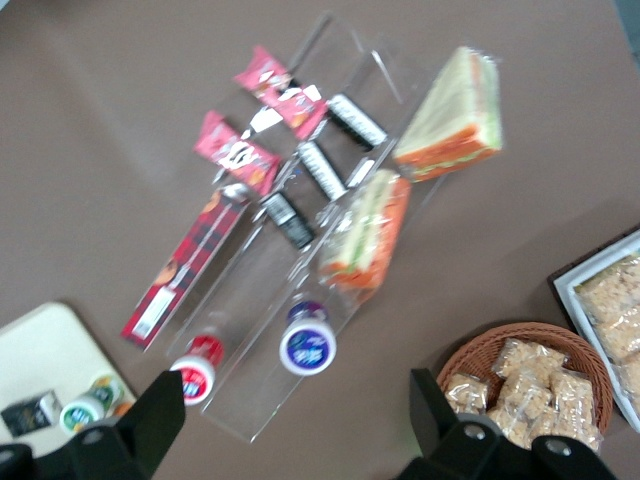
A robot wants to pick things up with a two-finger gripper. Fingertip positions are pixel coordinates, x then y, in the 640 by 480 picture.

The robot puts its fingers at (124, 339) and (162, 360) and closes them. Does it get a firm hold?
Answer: No

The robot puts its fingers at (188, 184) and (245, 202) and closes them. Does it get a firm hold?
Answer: No

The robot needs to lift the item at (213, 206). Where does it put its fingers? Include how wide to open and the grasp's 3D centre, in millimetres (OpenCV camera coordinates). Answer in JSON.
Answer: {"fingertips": [[169, 253], [208, 280]], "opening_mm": 63, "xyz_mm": [-184, 36, 522]}

